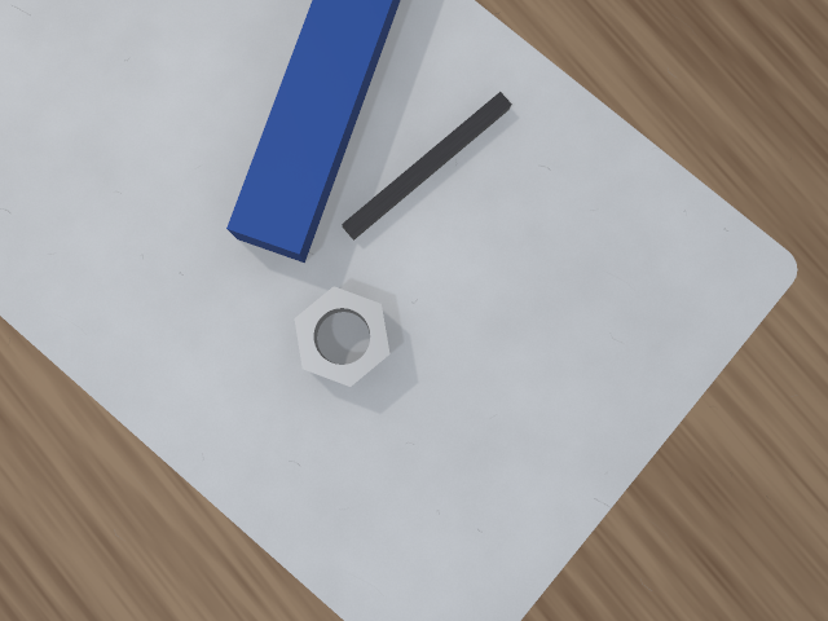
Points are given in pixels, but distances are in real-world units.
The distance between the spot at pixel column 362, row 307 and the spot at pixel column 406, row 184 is 0.06m.
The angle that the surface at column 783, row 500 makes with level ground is 0°.
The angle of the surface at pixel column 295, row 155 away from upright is 90°.
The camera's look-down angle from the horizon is 84°.
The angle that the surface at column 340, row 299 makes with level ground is 0°.
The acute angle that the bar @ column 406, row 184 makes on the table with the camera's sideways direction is 41°.
